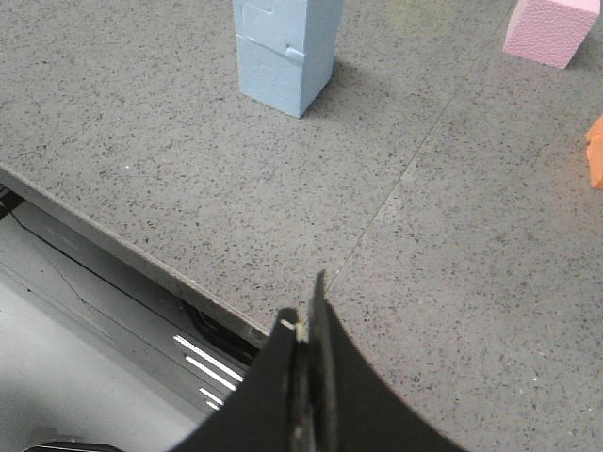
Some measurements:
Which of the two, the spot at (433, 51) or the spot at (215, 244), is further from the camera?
The spot at (433, 51)
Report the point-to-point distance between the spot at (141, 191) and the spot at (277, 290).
Roughly 12.6 cm
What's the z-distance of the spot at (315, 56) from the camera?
Roughly 36.0 cm
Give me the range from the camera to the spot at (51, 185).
Roughly 33.8 cm
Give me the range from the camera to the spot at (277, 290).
Roughly 30.2 cm
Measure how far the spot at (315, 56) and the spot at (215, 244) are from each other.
Roughly 16.4 cm
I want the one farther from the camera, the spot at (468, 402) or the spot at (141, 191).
The spot at (141, 191)
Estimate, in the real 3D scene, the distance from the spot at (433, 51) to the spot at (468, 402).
Roughly 32.6 cm
